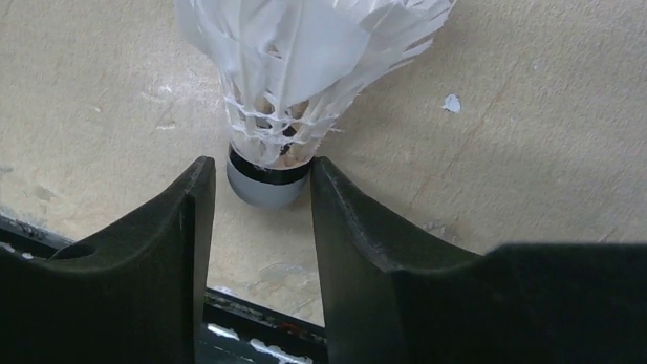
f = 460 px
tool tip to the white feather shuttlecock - 6.2 centimetres
